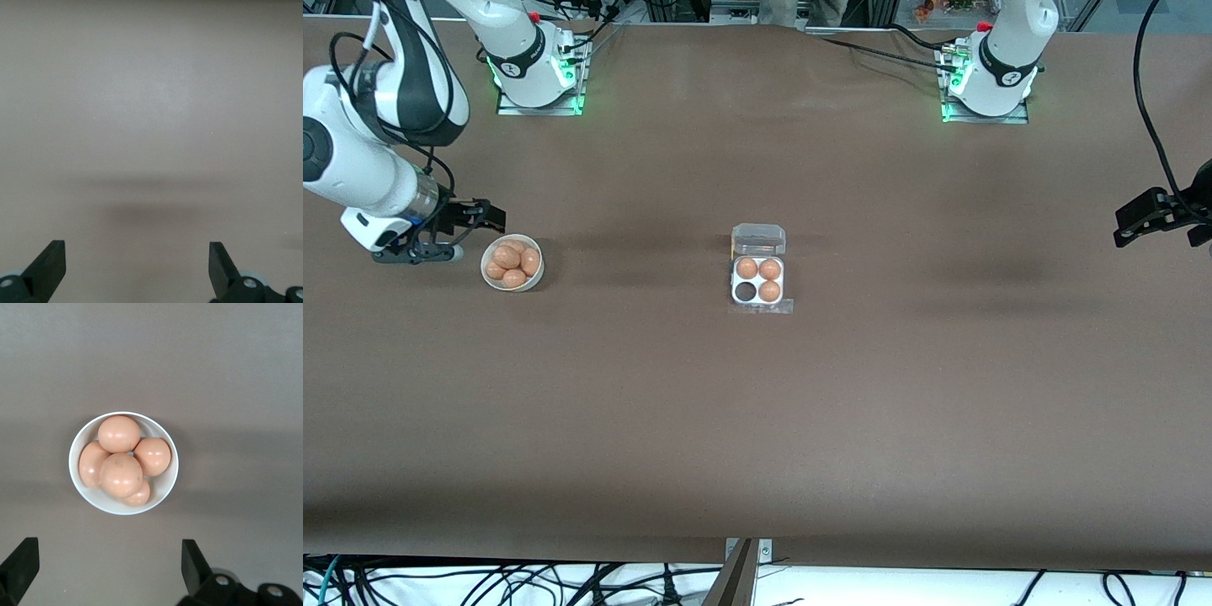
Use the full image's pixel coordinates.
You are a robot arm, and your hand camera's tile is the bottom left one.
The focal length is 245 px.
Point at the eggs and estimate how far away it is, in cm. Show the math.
Position in the image: (120, 474)
Edge pixels: (105, 491), (137, 460)
Apparent size = √((137 - 105)² + (491 - 460)²) = 45 px
Real size ≈ 4.4 cm
Distance from the camera = focal length · real size / apparent size = 245 · 4.4 / 45 = 24.0 cm
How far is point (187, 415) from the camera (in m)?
0.284
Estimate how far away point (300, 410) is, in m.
0.276
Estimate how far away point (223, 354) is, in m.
0.262
